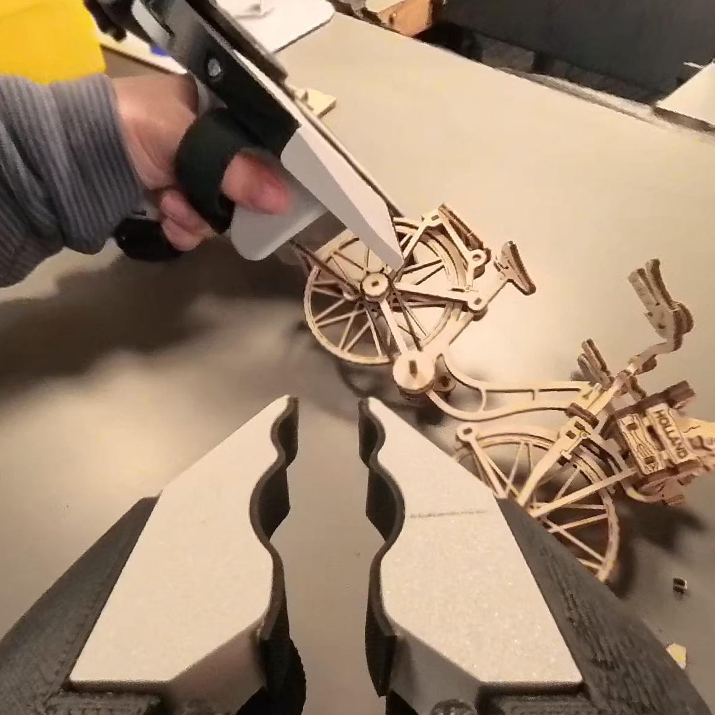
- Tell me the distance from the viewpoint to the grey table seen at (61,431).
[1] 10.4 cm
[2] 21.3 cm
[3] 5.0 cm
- [2]
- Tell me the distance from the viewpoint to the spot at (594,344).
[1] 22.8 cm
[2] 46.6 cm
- [1]
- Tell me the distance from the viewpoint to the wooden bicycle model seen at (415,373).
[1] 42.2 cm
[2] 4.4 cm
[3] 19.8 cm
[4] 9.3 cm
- [3]
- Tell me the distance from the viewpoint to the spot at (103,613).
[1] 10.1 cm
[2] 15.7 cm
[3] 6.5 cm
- [3]
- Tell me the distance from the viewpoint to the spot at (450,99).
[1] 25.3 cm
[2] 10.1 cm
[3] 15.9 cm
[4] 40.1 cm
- [4]
